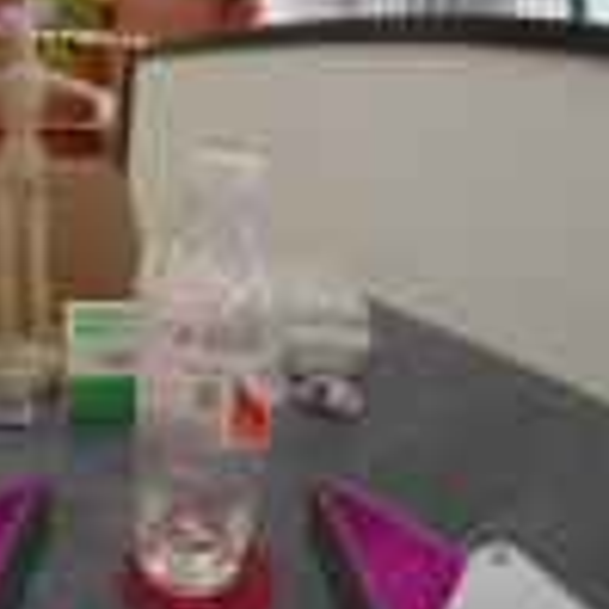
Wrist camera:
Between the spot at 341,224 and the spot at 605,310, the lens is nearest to the spot at 605,310.
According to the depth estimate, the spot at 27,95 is 14 in from the camera.
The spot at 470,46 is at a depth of 25 in.
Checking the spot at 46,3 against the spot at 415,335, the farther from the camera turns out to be the spot at 46,3.
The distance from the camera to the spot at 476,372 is 24 in.
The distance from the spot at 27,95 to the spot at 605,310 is 25 in.
